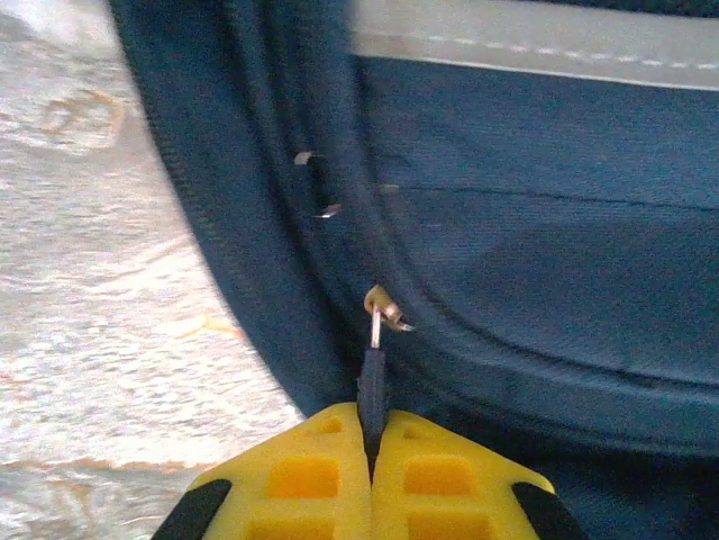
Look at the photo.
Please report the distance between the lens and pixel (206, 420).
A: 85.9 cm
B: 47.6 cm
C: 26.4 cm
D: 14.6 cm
D
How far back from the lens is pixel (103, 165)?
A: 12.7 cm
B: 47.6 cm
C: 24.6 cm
A
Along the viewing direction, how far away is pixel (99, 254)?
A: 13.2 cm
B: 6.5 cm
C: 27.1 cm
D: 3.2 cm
A
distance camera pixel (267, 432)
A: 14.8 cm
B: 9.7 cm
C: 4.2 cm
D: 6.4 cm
A
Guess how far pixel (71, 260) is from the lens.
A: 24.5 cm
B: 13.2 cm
B
